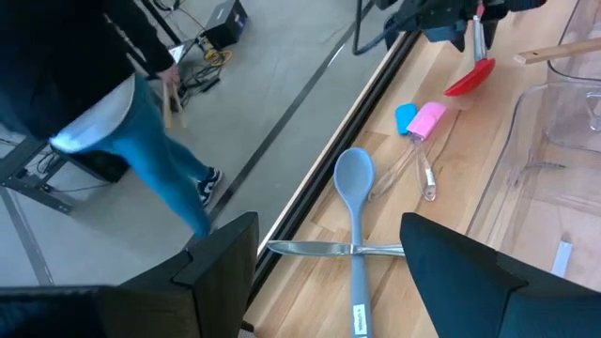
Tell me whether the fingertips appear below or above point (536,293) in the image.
above

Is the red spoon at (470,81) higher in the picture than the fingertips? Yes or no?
yes

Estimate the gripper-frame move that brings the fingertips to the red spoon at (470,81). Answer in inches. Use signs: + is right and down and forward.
[+8.5, -1.2, +13.1]

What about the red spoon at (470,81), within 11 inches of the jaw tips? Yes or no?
no

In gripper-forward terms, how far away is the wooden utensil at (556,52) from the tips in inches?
8.5

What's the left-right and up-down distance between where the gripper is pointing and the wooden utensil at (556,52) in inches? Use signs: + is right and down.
[+9.2, -2.6]

